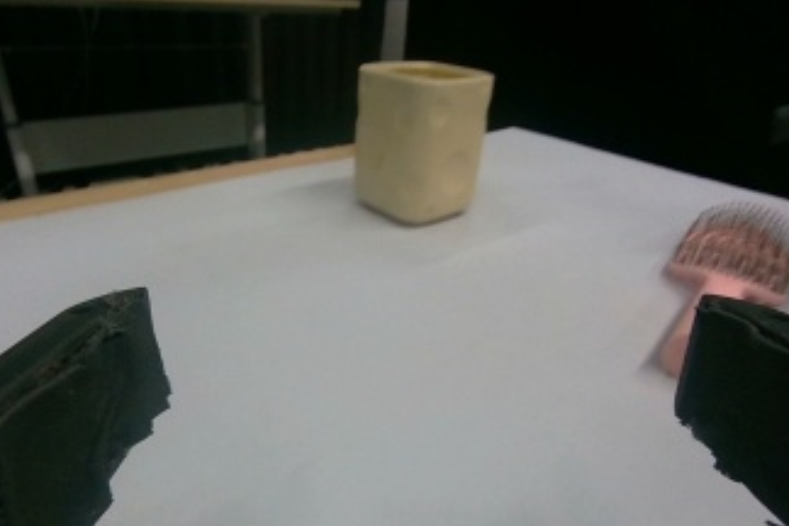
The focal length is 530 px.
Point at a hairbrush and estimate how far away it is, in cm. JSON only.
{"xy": [734, 259], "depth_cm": 34.5}
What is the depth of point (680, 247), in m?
0.39
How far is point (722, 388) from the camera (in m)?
0.08
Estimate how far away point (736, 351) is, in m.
0.07
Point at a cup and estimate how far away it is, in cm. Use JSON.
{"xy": [422, 101], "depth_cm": 36.4}
